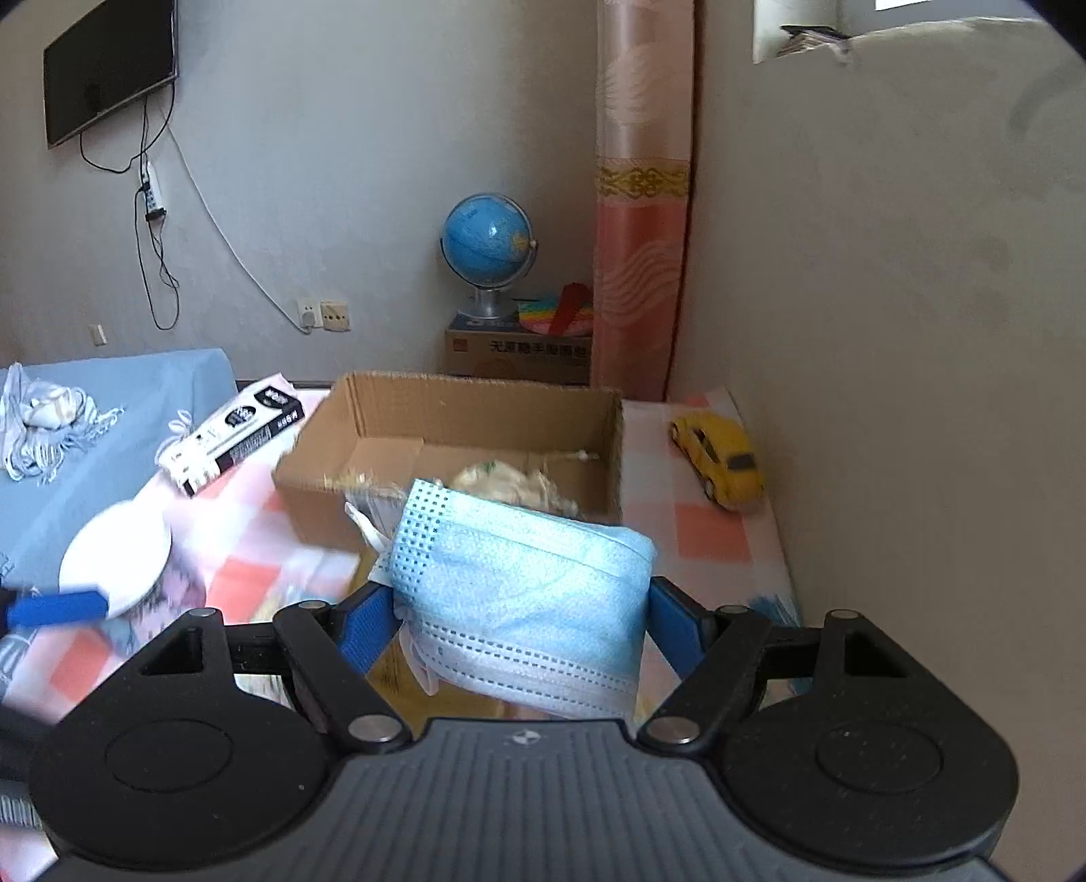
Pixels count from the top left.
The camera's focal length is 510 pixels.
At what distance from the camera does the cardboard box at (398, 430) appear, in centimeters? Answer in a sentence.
The estimated depth of the cardboard box at (398, 430) from the camera is 42.4 cm.
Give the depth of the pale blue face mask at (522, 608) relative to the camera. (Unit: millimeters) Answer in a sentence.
Looking through the camera, the pale blue face mask at (522, 608) is about 113 mm away.
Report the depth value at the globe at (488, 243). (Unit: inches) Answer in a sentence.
Seen from the camera, the globe at (488, 243) lies at a depth of 37.9 in.
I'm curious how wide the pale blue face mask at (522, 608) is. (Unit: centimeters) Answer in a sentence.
For the pale blue face mask at (522, 608), the width is 6.3 cm.
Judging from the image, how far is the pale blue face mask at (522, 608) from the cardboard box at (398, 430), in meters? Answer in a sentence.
The pale blue face mask at (522, 608) and the cardboard box at (398, 430) sit about 0.335 m from each other.
